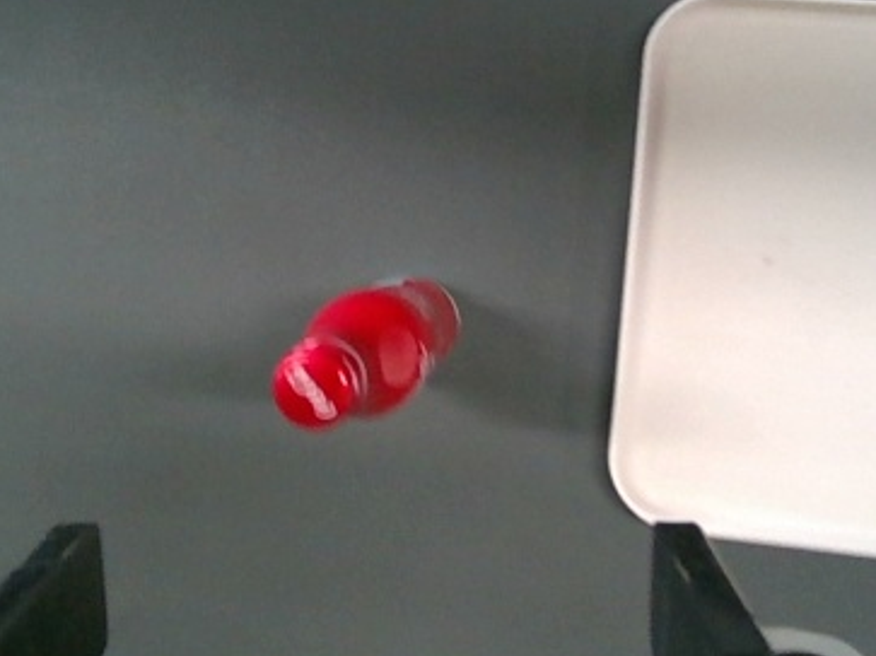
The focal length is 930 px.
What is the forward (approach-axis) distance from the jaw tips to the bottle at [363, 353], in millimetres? 171
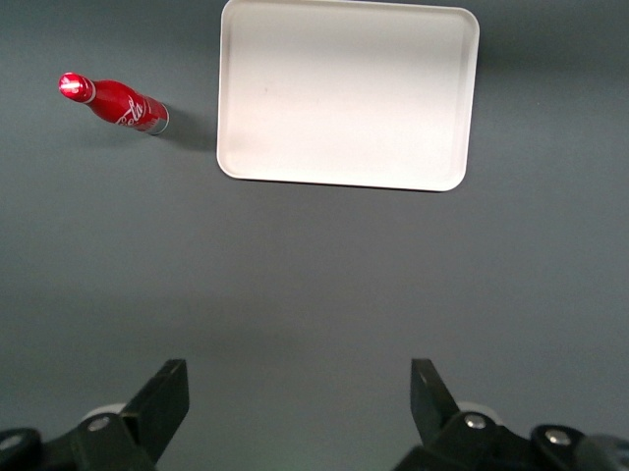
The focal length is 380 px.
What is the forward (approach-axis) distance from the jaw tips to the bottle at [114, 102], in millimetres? 326
